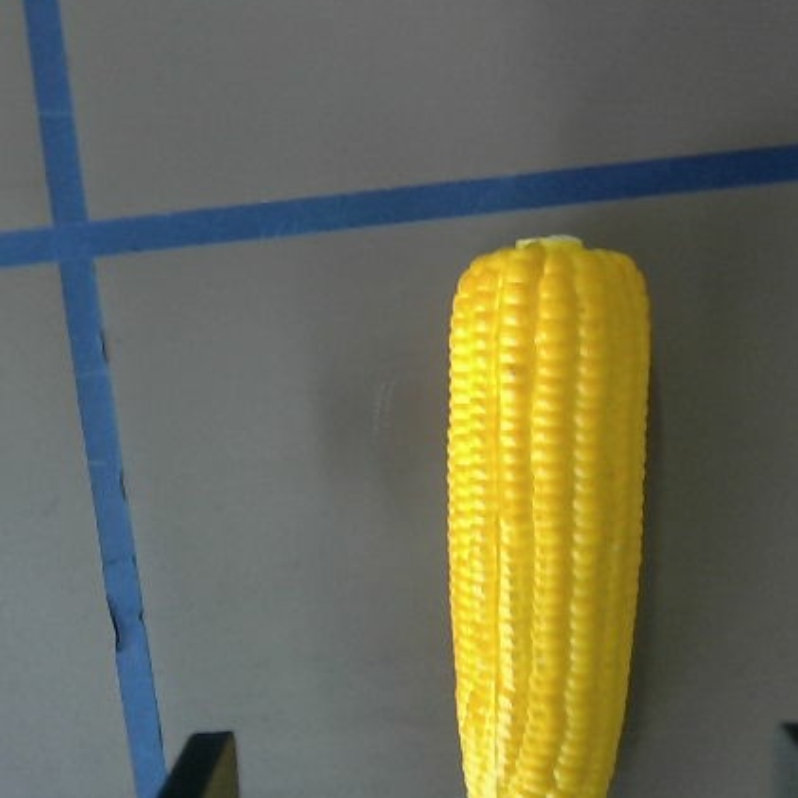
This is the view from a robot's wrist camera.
Operator: How far apart are the fingertips and the corn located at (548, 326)?
A: 3.0 centimeters
B: 5.3 centimeters
C: 9.4 centimeters
D: 1.7 centimeters
Robot: C
